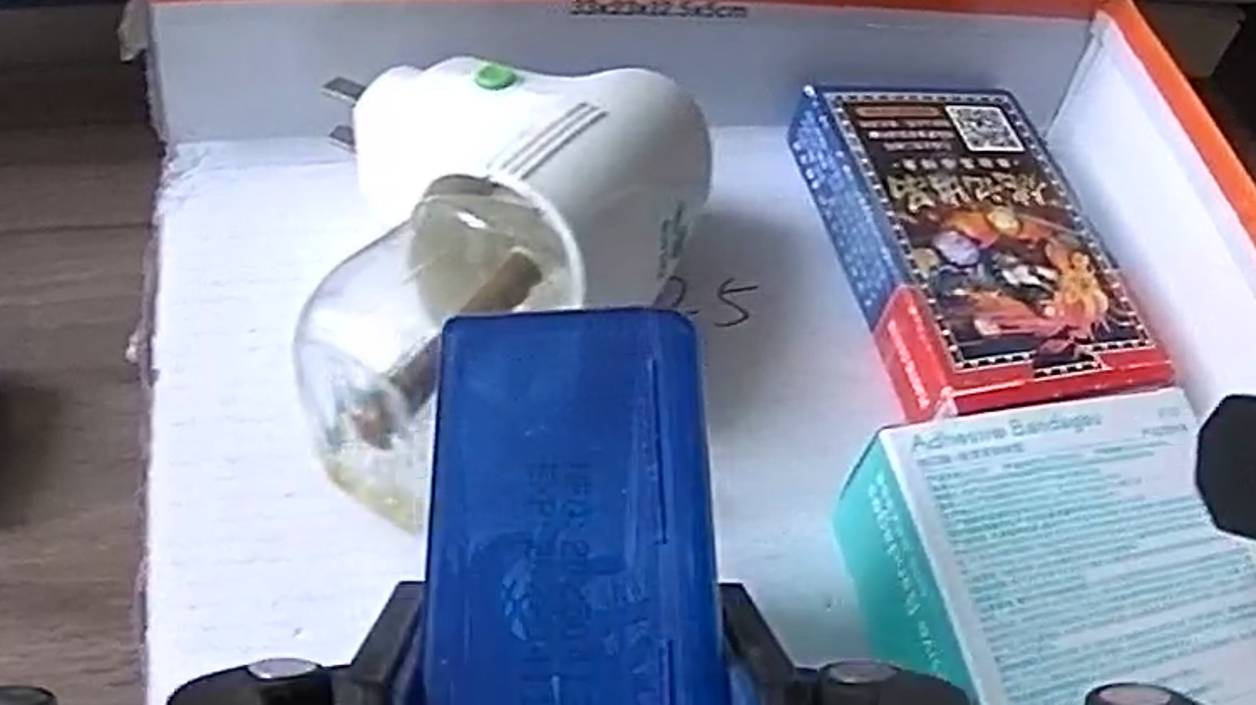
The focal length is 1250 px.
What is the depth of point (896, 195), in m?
0.258
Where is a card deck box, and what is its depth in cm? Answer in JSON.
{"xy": [977, 245], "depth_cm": 25.3}
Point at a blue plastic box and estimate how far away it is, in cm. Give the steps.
Position in the image: (568, 608)
Opposite edges: (420, 640), (724, 636)
Size in pixels = sqrt((724 - 420)^2 + (640 - 636)^2) = 304 px
Actual size: about 3.0 cm
Distance from the camera = focal length * actual size / size in pixels = 1250 * 3.0 / 304 = 12.3 cm
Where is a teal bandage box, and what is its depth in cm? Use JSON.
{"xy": [1080, 571], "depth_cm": 19.1}
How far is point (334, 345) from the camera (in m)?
0.191
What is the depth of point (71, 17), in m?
0.297
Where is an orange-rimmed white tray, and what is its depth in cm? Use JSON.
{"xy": [1214, 223], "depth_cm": 24.7}
